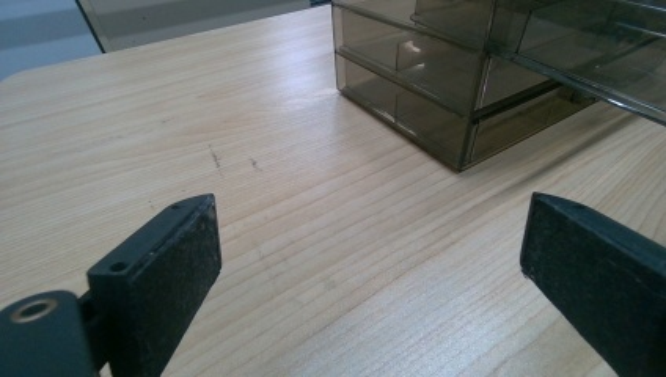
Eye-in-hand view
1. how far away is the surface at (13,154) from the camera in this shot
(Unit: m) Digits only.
0.240
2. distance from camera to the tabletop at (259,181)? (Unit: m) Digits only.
0.203
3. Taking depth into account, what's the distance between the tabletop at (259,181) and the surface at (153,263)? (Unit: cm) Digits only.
14.1
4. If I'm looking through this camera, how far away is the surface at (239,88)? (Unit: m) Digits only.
0.297
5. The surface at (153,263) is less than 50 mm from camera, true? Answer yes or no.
no
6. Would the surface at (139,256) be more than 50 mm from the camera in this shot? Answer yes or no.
yes
